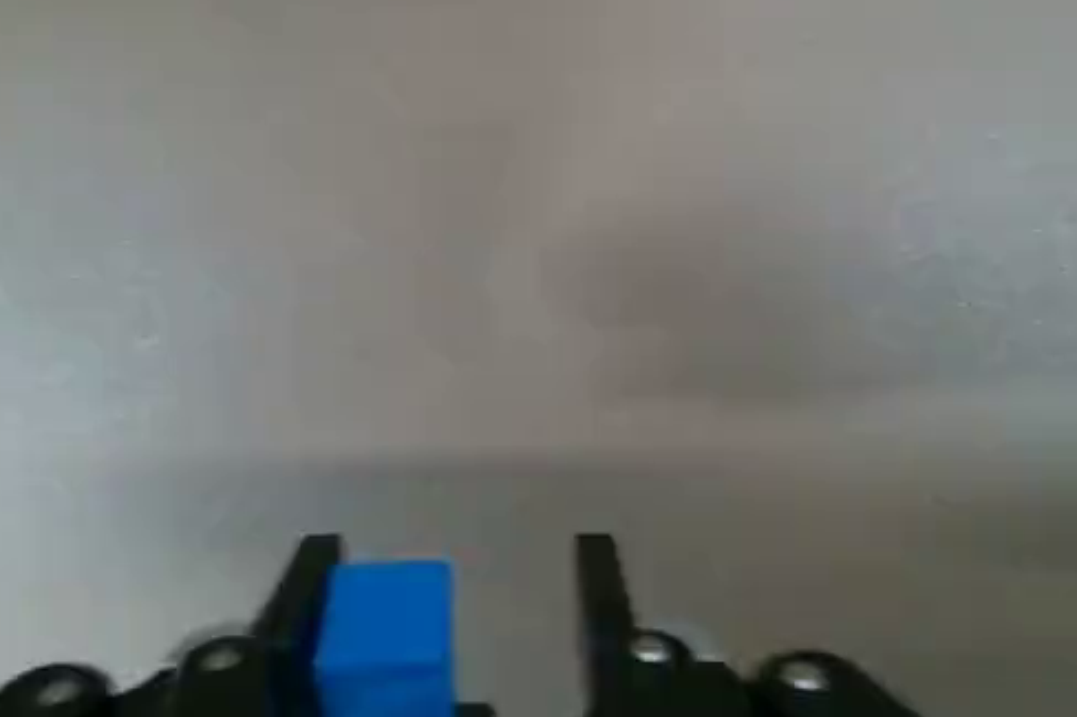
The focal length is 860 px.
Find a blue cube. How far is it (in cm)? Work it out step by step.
Location: (387, 649)
Opposite edges: (316, 677), (453, 677)
Apparent size = 453 - 316 = 137 px
Actual size: about 1.9 cm
Depth = focal length * actual size / apparent size = 860 * 1.9 / 137 = 11.9 cm
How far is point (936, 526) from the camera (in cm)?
19.8
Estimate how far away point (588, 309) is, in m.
0.187
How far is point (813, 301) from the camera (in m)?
0.180
